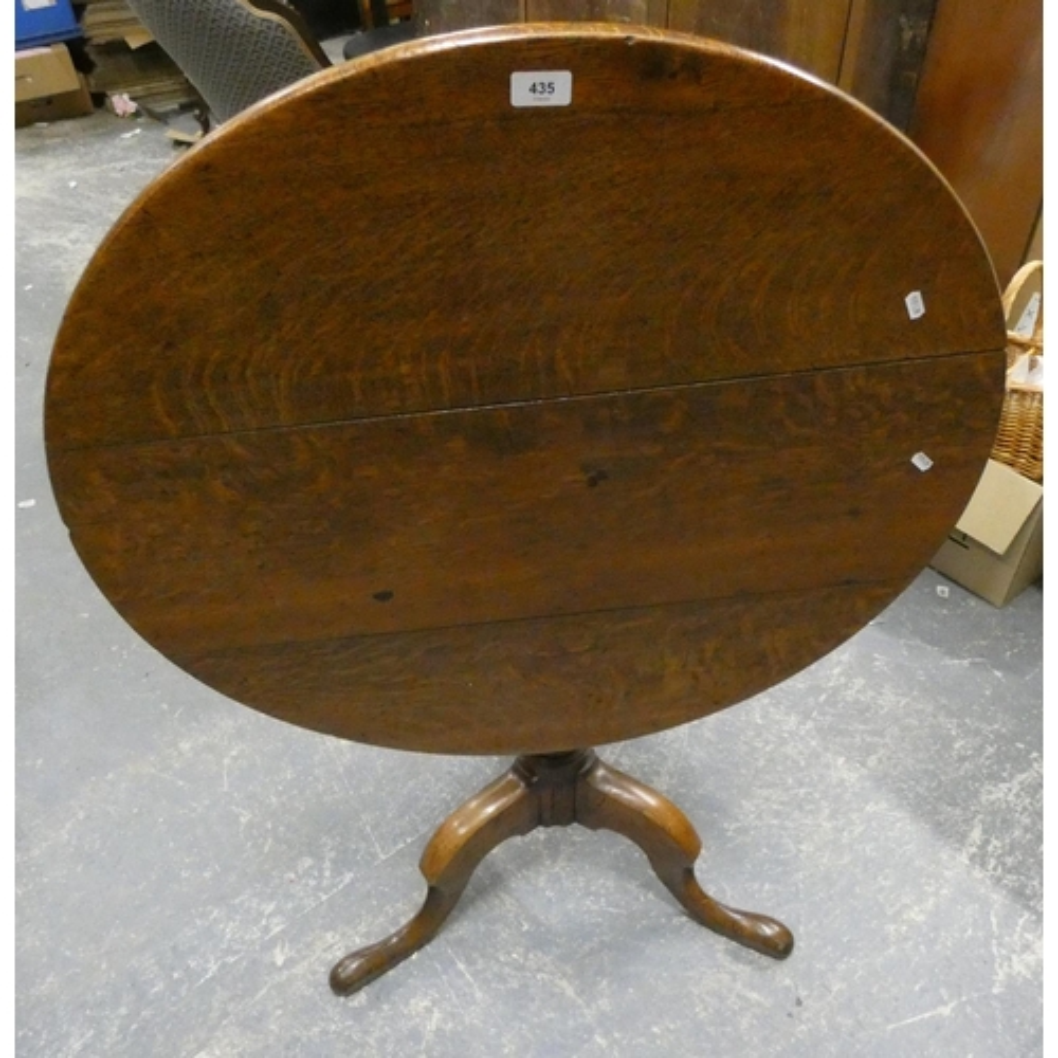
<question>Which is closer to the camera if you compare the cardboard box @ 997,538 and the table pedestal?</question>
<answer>The table pedestal.</answer>
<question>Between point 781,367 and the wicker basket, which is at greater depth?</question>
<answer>The wicker basket.</answer>
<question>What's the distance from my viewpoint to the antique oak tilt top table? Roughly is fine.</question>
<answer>134 cm.</answer>
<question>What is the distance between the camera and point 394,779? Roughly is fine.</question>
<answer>219 cm.</answer>
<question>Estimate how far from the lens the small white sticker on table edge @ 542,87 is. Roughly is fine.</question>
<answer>119 cm.</answer>
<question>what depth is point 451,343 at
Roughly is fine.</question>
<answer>130 cm.</answer>
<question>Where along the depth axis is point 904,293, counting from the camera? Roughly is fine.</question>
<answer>131 cm.</answer>
